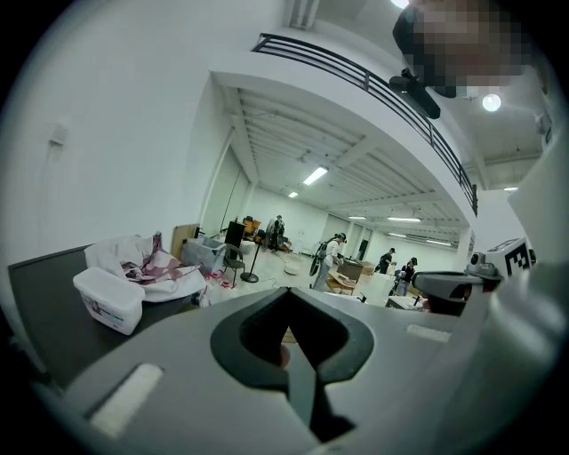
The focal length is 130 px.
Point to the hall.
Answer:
[332,257]

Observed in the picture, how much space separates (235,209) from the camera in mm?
4460

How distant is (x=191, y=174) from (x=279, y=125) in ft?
4.96

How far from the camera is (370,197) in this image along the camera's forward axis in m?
3.62

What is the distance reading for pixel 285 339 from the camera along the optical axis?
4.103ft

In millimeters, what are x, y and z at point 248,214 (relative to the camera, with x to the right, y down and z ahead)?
(-1466, -377, 5083)

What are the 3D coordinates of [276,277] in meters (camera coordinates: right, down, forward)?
(-0.239, 1.345, 3.245)

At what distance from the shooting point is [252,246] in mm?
4376

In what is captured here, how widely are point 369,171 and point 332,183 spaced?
4.289 ft

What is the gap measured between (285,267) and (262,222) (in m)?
2.00

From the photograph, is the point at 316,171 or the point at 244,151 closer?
the point at 316,171

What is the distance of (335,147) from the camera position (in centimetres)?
200.6

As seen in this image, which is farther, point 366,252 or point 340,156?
point 366,252

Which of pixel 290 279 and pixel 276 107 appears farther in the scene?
pixel 290 279

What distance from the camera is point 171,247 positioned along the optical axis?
1.33m

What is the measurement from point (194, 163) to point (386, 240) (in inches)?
248.10

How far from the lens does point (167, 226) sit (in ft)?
3.90

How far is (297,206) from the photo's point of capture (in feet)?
17.14
